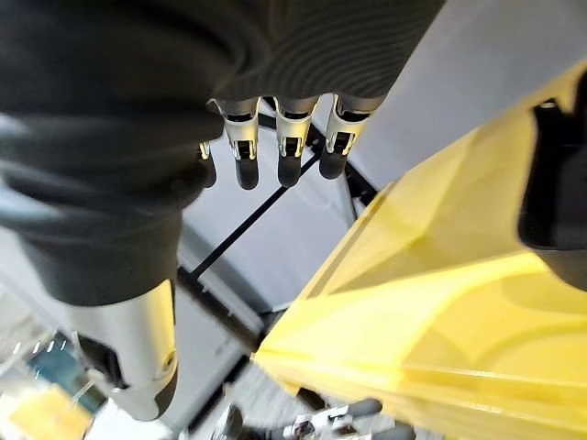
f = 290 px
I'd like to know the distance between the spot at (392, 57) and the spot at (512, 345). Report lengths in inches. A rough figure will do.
Approximately 8 in
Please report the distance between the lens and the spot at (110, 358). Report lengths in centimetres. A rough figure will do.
Approximately 9 cm
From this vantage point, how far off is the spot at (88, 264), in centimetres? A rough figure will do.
Approximately 7 cm
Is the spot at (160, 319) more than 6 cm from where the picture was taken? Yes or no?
Yes
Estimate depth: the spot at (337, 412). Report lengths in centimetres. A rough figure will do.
Approximately 26 cm
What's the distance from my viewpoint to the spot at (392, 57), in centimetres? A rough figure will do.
Approximately 7 cm
